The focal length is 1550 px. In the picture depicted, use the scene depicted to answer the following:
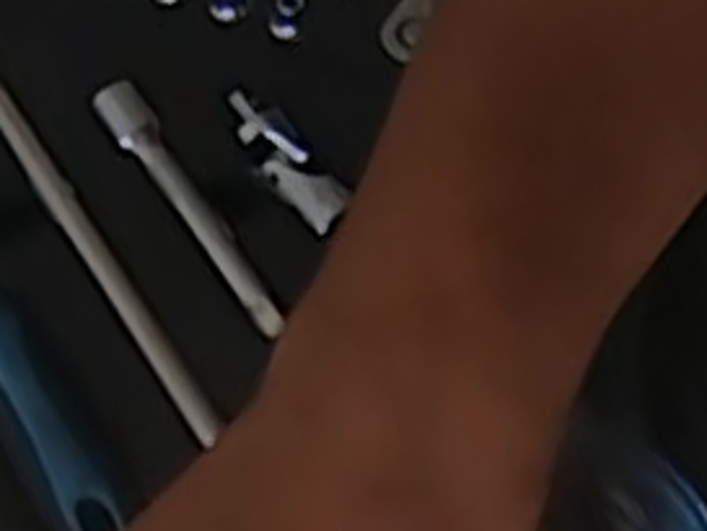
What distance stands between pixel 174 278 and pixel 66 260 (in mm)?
39

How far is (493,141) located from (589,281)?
1.26 inches

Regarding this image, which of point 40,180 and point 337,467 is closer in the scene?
point 337,467

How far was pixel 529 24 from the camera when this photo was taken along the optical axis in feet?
1.022

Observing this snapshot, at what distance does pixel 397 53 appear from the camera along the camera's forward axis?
0.573 metres

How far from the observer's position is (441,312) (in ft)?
0.870

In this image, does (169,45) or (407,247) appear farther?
(169,45)

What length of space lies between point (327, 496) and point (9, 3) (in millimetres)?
390

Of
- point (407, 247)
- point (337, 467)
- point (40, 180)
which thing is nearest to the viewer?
point (337, 467)

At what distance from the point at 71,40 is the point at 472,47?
0.298m

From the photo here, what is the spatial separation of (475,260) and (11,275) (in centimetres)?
28.8

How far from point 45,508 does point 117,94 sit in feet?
0.526

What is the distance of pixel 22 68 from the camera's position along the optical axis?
0.574m

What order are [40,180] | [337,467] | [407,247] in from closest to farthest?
[337,467] < [407,247] < [40,180]

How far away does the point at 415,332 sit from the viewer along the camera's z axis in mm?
263

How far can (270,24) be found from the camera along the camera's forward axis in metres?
0.575

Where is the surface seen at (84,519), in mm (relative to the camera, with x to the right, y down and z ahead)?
(-82, 77, 471)

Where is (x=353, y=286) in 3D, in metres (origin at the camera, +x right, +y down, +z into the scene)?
(0.000, 0.004, 0.280)

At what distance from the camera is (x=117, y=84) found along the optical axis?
560mm

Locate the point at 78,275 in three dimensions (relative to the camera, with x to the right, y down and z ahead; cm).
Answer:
(-9.4, 0.4, 52.6)

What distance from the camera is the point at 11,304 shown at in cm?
51.4

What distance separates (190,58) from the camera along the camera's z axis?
57.2 cm
